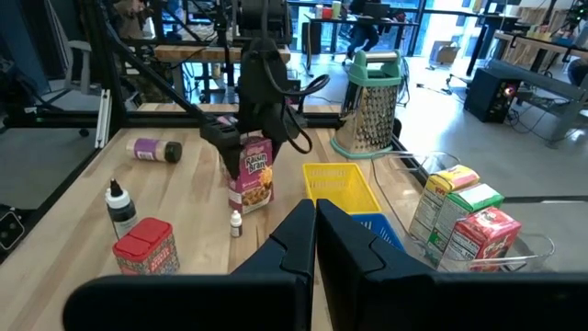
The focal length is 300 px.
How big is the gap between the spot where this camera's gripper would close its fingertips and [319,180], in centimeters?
49.2

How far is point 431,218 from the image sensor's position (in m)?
0.434

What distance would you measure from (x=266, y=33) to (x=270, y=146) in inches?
7.12

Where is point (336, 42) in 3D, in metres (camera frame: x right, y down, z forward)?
(0.622, -1.716, 4.166)

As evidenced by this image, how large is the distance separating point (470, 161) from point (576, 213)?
2.375 feet

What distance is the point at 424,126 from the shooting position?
2.978 meters

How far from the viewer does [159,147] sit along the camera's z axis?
2.114ft

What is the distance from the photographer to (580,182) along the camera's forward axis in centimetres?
224.1

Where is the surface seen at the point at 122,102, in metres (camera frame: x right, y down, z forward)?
(-0.441, -0.164, 0.771)

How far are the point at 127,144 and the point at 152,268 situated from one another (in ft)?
1.260

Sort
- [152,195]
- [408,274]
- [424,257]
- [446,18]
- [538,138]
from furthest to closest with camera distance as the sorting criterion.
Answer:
1. [446,18]
2. [538,138]
3. [152,195]
4. [424,257]
5. [408,274]

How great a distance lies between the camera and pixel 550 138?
2732mm

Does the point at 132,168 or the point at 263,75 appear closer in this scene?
the point at 263,75

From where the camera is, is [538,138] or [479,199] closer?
[479,199]

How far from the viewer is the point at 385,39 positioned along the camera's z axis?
428.6 cm

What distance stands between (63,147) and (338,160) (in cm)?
241.9

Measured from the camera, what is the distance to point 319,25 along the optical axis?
3.820 metres

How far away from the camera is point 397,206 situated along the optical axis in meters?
0.584

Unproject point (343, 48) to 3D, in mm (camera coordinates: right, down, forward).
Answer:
(729, -1678, 4266)

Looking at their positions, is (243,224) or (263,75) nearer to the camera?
(263,75)

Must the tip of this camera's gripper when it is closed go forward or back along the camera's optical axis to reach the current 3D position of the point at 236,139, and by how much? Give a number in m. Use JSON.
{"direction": "forward", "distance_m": 0.315}

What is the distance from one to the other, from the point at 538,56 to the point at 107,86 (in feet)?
13.041

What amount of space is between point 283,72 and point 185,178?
354 millimetres

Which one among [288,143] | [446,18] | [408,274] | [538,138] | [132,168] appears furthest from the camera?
[446,18]

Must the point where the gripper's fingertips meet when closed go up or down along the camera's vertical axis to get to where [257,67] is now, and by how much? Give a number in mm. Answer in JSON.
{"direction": "up", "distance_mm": 137}

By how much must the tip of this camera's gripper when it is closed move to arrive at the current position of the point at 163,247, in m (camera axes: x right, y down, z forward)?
(-0.177, 0.088, 0.275)

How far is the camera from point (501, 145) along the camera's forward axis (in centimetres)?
271.0
